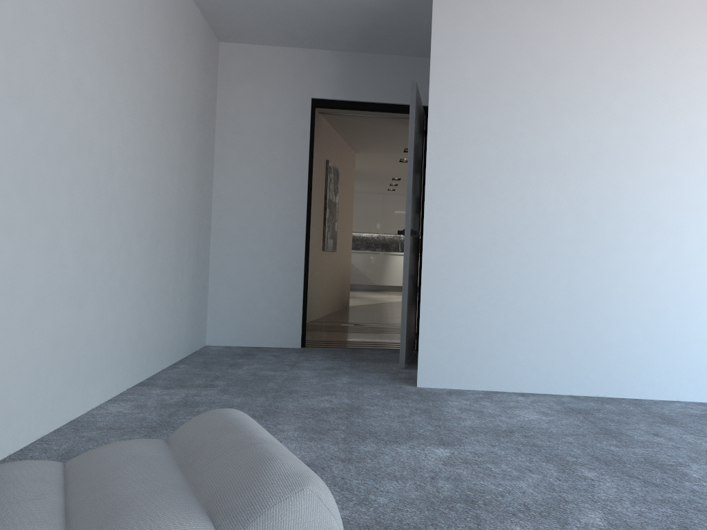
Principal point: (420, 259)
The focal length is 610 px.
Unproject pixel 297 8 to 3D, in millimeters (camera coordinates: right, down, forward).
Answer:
(-858, -1760, 4267)

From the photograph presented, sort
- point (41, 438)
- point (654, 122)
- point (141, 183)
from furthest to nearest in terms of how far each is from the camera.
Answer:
point (654, 122), point (141, 183), point (41, 438)

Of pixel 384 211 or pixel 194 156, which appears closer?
pixel 194 156

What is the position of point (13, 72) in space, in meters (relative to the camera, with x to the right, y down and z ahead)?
(-1.40, -0.64, 2.09)

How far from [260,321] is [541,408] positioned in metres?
2.67

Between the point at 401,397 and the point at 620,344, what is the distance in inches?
52.7

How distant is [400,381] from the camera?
3800 mm

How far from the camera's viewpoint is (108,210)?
2.94m

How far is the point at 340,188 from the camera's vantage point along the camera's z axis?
343 inches

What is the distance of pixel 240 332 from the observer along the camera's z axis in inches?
197

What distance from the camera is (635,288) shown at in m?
3.60

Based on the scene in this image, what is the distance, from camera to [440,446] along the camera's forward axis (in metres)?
2.49

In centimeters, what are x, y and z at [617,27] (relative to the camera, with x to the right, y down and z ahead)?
(118, -138, 362)

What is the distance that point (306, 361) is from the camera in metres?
4.39

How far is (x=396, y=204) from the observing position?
1580 cm

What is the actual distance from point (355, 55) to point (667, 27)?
2534 mm

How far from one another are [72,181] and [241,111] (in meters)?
2.61

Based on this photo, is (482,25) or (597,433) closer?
(597,433)

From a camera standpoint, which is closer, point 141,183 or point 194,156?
point 141,183

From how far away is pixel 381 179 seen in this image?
1287 centimetres

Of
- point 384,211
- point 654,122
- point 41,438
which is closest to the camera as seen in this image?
point 41,438

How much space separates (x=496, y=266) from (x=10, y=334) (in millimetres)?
2437

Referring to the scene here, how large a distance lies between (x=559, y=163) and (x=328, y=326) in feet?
12.9
